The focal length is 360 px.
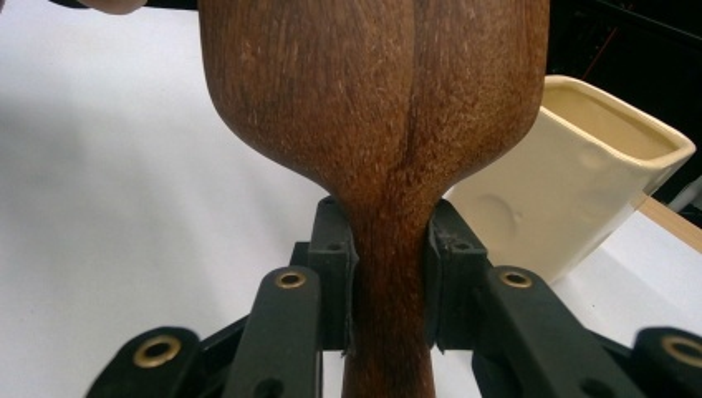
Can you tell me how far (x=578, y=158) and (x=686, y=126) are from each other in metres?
1.631

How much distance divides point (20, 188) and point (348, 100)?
0.226 metres

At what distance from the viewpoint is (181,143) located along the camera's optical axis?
264 millimetres

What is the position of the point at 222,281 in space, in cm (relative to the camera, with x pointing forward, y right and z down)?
(19.0, -6.7, 4.3)

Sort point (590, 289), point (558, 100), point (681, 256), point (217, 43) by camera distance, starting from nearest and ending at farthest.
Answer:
point (217, 43), point (558, 100), point (590, 289), point (681, 256)

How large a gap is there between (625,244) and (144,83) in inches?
16.99

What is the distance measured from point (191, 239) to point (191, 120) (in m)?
0.126

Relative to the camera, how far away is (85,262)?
180 mm

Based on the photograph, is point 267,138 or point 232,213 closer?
point 267,138

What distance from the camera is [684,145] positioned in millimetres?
184

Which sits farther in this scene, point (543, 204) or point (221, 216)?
point (221, 216)

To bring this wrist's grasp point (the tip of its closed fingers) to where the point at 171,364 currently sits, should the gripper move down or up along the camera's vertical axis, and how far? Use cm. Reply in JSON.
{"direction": "down", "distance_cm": 1.7}

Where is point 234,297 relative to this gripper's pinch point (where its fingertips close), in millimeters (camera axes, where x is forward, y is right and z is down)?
(72, -68, 44)

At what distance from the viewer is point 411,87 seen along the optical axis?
80 mm

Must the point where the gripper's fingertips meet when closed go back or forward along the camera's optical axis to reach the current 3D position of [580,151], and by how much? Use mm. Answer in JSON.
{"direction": "forward", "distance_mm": 49}

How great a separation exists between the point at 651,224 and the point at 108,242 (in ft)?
1.421

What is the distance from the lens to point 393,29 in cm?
7.7

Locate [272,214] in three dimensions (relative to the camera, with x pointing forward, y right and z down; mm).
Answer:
(233, -50, 10)

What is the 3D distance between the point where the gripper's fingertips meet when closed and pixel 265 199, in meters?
0.145

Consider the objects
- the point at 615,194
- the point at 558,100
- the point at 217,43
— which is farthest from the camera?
the point at 558,100

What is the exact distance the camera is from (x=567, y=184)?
6.65 inches

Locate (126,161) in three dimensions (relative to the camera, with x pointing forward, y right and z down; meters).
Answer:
(0.238, -0.149, -0.025)

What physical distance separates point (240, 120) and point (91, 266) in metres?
0.153

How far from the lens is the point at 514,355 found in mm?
55

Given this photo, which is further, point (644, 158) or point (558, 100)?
point (558, 100)

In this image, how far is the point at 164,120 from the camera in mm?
280

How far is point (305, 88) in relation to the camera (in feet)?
0.260
